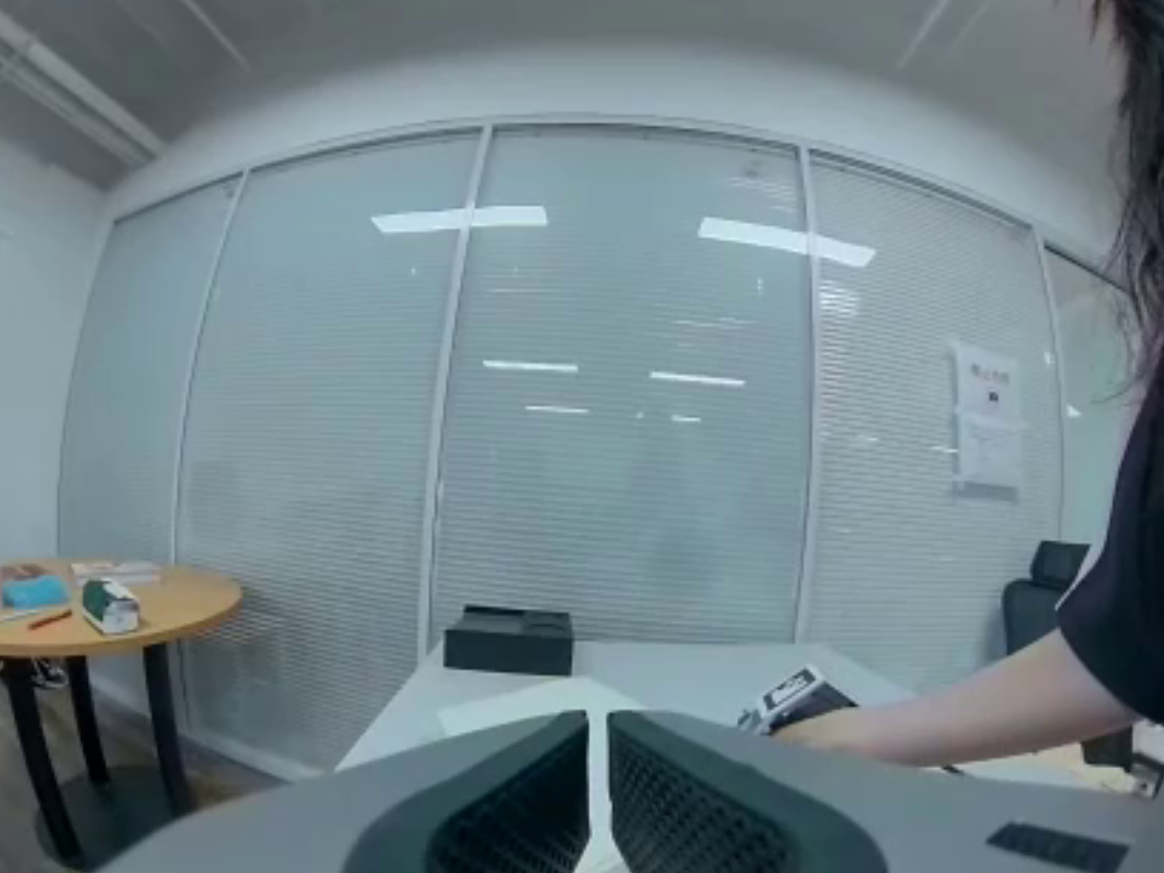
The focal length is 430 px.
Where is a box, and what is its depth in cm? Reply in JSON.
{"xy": [507, 642], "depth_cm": 78.5}
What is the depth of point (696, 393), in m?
1.134
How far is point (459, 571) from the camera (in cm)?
117.0
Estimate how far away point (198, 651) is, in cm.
120.8
